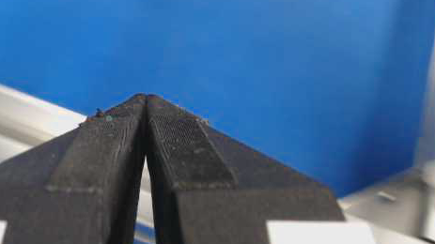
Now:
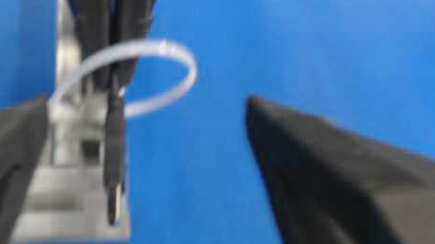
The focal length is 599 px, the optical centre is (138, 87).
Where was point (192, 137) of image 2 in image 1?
out of view
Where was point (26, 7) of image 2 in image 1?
[388, 40]
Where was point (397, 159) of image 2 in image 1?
on the gripper
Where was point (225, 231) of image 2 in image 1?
out of view
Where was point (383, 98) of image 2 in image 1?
out of view
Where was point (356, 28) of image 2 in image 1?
out of view
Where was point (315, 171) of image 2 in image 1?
on the gripper
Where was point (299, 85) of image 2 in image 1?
out of view
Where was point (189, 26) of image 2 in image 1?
out of view
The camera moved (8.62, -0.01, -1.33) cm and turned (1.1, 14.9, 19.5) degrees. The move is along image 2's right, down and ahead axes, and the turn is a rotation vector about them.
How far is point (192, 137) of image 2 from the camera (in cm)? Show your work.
In image 1: out of view, so can't triangulate
Depth ≈ 27.1 cm
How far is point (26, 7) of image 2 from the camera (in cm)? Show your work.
In image 1: (388, 40)
Lens distortion: small
With the camera's turn undone = (388, 40) rotated by (-1.1, -14.9, -19.5) degrees = (197, 4)
Parallax in x = 197 - 26 = 171 px
Pixels from centre = 197 - 138 = 59 px
Depth = (focal length * move right - pixels from centre * move ahead) / parallax = (599 * 8.62 - 59 * (-1.33)) / 171 = (5163.38 - (-78.47)) / 171 = 5241.85 / 171 = 30.7 cm
